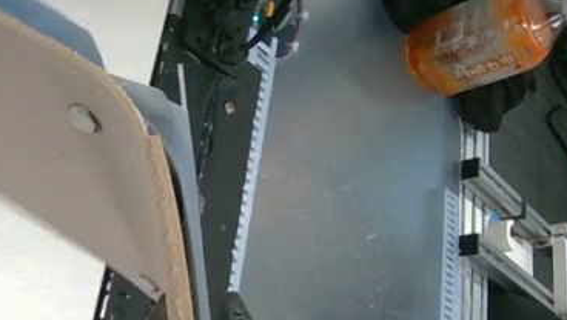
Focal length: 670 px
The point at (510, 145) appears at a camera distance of one hundred thirty-three inches.
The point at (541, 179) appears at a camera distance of one hundred forty-two inches.
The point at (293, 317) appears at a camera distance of twenty-four inches.
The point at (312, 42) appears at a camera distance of twenty-nine inches.
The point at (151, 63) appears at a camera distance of twenty-one inches.
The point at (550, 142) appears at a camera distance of one hundred fifty-two inches.
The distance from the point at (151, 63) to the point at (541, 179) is one hundred thirty-three inches.
